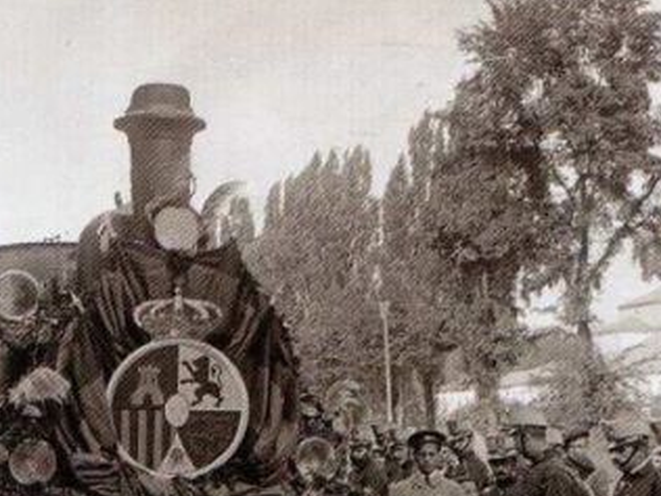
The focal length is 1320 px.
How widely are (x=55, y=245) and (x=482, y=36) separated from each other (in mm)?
23314

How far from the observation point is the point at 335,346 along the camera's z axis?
43612mm

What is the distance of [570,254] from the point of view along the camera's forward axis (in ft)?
110

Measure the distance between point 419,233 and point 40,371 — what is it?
102 ft

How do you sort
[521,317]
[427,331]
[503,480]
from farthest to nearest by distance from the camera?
[427,331], [521,317], [503,480]

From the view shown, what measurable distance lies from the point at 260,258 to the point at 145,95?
38.9m

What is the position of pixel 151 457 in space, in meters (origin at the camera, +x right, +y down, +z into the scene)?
(-1.23, 1.44, 9.02)

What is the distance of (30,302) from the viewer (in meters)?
9.76

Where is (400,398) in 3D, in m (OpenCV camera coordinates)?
(2.38, 5.10, 44.51)

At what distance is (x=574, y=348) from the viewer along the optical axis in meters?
31.4

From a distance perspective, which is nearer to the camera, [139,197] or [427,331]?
[139,197]

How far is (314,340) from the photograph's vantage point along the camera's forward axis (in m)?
44.1

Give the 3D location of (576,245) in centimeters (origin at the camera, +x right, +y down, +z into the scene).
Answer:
(625, -5, 3351)

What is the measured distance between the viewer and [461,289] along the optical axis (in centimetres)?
3475

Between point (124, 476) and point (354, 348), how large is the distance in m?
34.5

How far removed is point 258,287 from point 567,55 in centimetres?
2463

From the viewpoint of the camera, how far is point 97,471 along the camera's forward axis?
28.3ft

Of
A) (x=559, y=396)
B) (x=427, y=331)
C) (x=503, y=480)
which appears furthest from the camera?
(x=427, y=331)

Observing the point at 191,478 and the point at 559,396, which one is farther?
the point at 559,396

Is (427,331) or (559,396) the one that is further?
(427,331)

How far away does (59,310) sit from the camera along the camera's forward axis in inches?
380

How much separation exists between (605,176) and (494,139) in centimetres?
294

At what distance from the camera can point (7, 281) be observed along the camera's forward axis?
962cm
